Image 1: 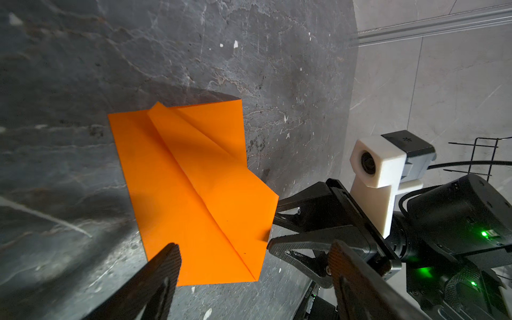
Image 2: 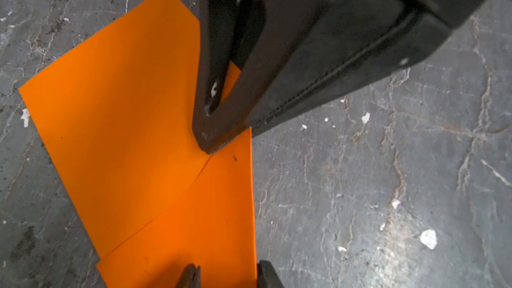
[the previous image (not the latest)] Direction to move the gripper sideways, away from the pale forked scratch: right.
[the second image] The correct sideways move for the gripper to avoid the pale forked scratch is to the left.
